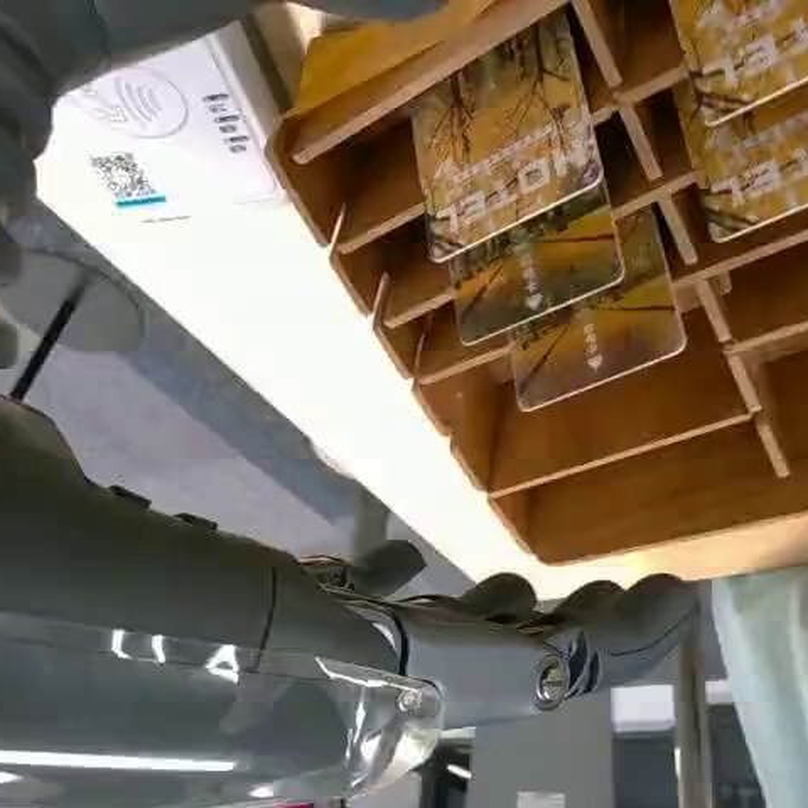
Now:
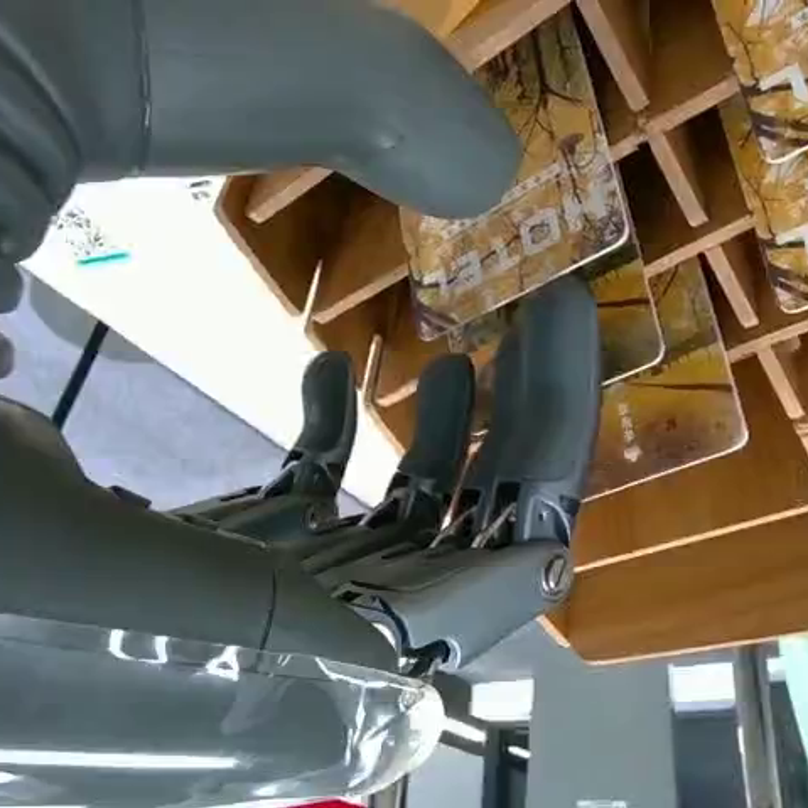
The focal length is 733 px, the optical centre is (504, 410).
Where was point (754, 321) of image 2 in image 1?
[694, 257]
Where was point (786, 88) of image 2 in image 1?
[721, 73]
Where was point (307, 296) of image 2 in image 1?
[333, 231]
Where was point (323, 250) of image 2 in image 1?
[349, 196]
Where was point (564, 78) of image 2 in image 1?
[557, 62]
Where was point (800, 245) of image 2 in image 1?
[728, 192]
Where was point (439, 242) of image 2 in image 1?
[451, 185]
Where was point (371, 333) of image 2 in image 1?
[381, 271]
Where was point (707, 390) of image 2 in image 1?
[656, 310]
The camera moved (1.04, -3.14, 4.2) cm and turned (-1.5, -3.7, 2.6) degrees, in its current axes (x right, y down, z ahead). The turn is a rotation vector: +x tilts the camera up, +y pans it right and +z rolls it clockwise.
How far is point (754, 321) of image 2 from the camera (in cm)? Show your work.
In image 1: (694, 257)
Lens distortion: small
Without the rotation = (694, 257) rotated by (1.5, 3.7, -2.6) degrees = (739, 224)
Disparity in y = 224 - 321 = -97 px
Pixels from centre = 224 - 410 = -186 px
Depth = (focal length * move down - pixels from centre * move ahead) / disparity = (733 * (-3.14) - (-186) * 4.2) / (-97) = (-2301.62 - (-781.2)) / (-97) = -1520.42 / (-97) = 15.7 cm
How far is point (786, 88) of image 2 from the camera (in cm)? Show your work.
In image 1: (721, 73)
Lens distortion: small
Without the rotation = (721, 73) rotated by (1.5, 3.7, -2.6) degrees = (760, 31)
Disparity in y = 31 - 88 = -57 px
Pixels from centre = 31 - 410 = -379 px
Depth = (focal length * move down - pixels from centre * move ahead) / disparity = (733 * (-3.14) - (-379) * 4.2) / (-57) = (-2301.62 - (-1591.8)) / (-57) = -709.82 / (-57) = 12.5 cm
